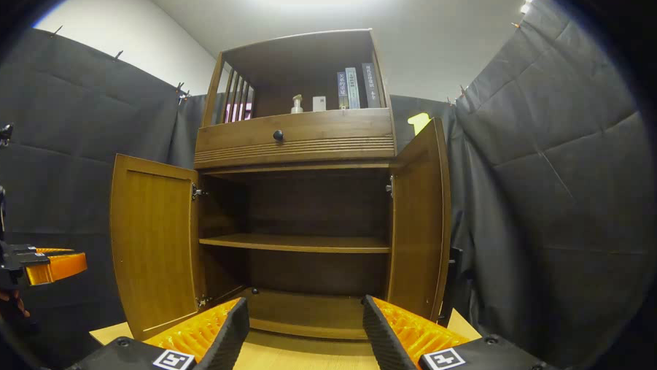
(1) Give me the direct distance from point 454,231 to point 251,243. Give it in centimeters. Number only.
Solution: 108.5
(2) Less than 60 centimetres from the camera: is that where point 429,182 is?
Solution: Yes
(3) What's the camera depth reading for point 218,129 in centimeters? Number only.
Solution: 60.7
